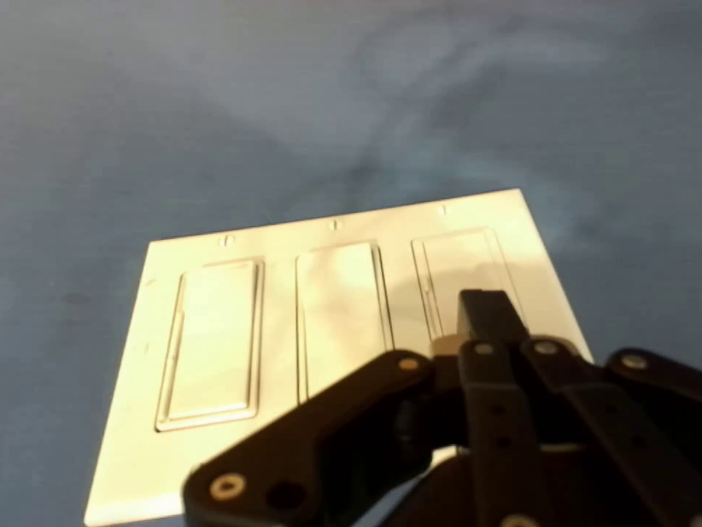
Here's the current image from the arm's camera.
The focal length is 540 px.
Work out how far the point at (206,423) is from the point at (346,353). I need it in centimetres. No need to be exact. Format: JSON
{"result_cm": 5}
camera to the point at (287,460) distance pls
I need it in centimetres. No need to be exact. Format: JSON
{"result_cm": 9}
distance from camera to the point at (502,167) (centimetres)? No need to be exact. Format: JSON
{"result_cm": 24}
How much further from the camera does the point at (172,444) appear to be than the point at (229,504) (centimetres)? No need to be exact. Format: JSON
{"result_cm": 9}
Would you say the point at (346,353) sits under 10 cm away from the camera? Format: JSON
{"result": false}
Is the point at (206,423) or the point at (529,157) the nearer one? Format: JSON
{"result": "point at (206,423)"}
